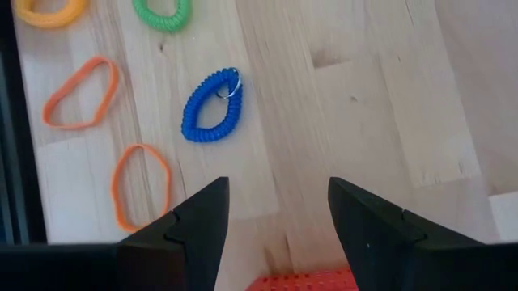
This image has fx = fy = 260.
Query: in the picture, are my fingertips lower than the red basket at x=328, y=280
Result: no
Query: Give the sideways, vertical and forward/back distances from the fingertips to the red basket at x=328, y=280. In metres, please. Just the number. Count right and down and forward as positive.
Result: (+0.03, +0.08, +0.03)
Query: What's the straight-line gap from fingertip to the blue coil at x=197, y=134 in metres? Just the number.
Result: 0.10
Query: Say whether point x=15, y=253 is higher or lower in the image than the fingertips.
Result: lower
